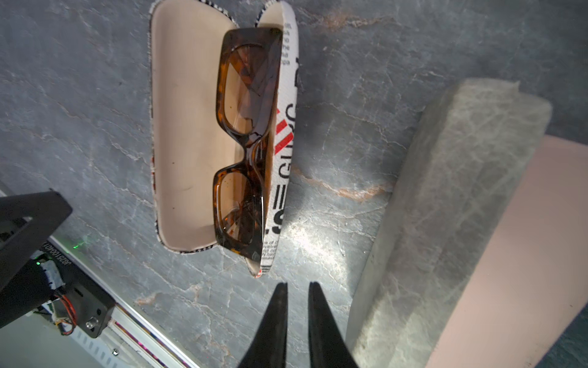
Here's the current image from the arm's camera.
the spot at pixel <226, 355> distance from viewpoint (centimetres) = 22.6
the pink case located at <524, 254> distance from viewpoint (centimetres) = 11.1
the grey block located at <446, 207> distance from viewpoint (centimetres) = 8.3
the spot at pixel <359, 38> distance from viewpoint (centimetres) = 13.4
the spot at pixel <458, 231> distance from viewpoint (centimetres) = 8.4
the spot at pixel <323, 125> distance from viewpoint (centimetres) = 15.1
